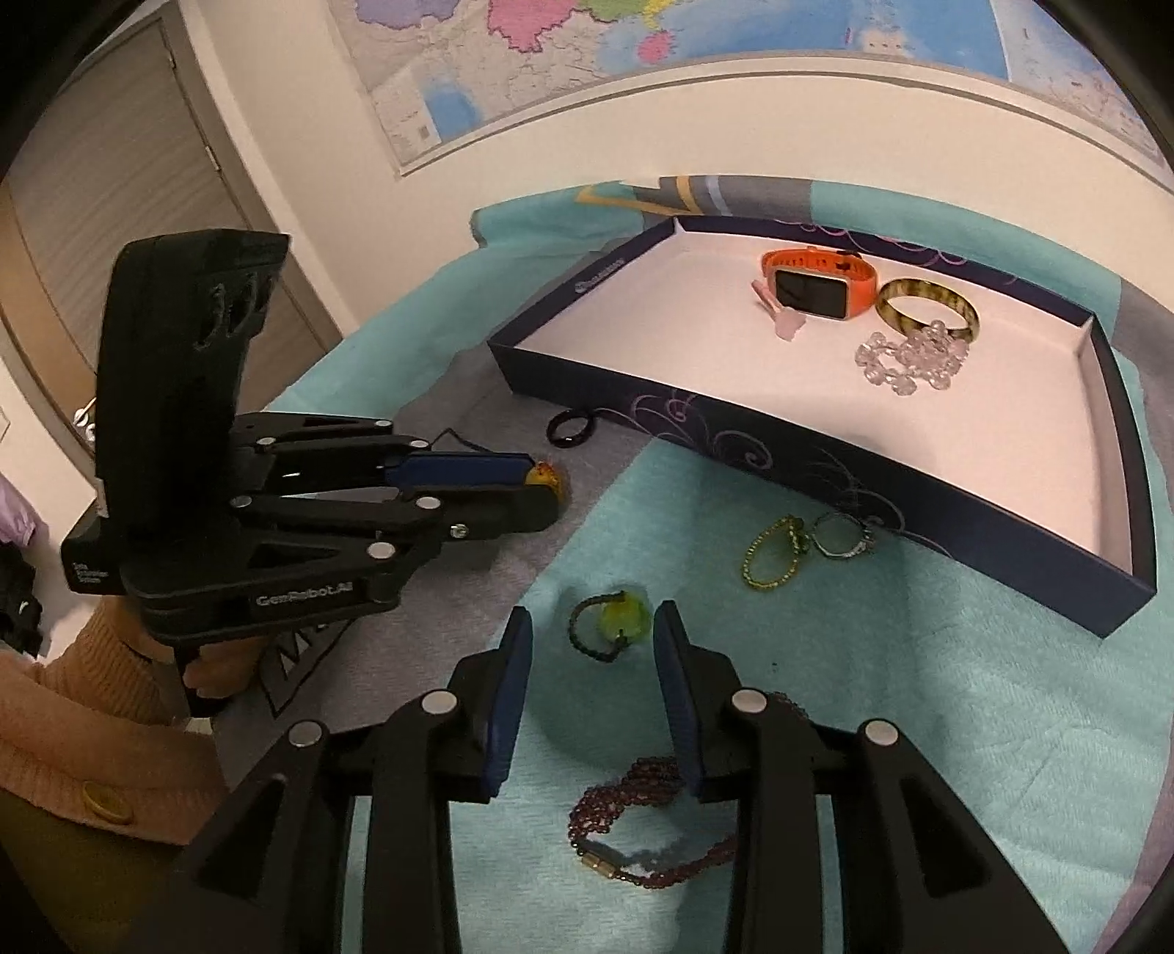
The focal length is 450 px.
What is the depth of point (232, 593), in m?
0.083
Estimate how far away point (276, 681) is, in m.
0.161
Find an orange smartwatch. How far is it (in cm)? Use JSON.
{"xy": [825, 282], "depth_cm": 18.4}
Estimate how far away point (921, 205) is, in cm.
19.6
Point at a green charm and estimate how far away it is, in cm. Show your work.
Pixel: (625, 617)
Endpoints: (605, 638), (644, 604)
Size in the image = sqrt((644 - 605)**2 + (638 - 604)**2) = 52 px
Actual size ~ 1.6 cm
Depth = focal length * actual size / size in the image = 450 * 1.6 / 52 = 13.8 cm
